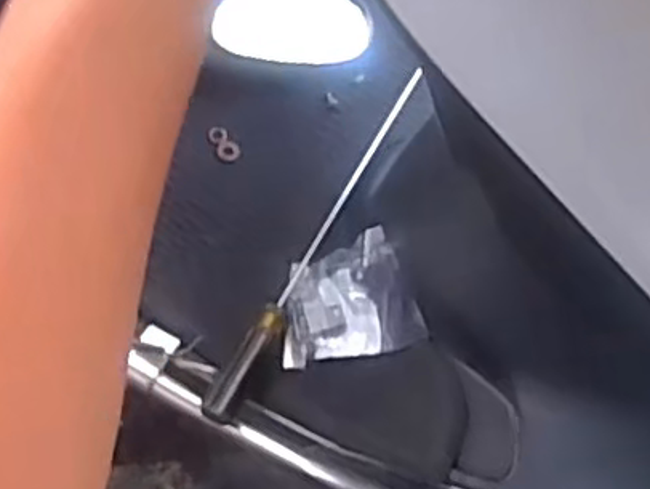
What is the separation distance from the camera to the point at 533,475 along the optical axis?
554mm

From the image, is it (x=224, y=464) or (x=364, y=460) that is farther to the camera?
(x=224, y=464)

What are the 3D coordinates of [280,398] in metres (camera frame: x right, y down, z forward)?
(-0.032, 0.112, 0.710)

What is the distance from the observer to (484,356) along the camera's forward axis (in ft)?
2.045

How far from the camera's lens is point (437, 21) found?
29.5 centimetres

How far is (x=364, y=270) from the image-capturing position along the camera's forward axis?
0.697 metres

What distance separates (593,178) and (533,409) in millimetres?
291

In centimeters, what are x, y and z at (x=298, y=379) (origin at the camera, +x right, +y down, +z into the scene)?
(-1.9, 9.9, 71.8)

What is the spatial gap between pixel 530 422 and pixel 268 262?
0.976 feet

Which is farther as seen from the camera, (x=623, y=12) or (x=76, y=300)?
(x=623, y=12)

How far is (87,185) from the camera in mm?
232

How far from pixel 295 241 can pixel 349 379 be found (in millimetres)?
152

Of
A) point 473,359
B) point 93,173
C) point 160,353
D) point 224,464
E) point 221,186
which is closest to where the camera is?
point 93,173

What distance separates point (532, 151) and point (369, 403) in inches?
15.27

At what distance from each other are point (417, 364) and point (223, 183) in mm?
232

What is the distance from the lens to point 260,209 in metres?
0.801

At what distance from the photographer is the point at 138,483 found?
3.135 feet

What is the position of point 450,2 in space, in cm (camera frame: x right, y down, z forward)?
(3.8, -7.3, 29.2)

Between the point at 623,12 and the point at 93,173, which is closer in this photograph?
the point at 93,173

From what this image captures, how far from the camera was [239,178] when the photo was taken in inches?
31.40

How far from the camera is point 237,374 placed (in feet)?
2.292

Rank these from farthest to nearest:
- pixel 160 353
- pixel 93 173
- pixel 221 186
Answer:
pixel 221 186 > pixel 160 353 > pixel 93 173

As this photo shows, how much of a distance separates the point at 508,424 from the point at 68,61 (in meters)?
0.430
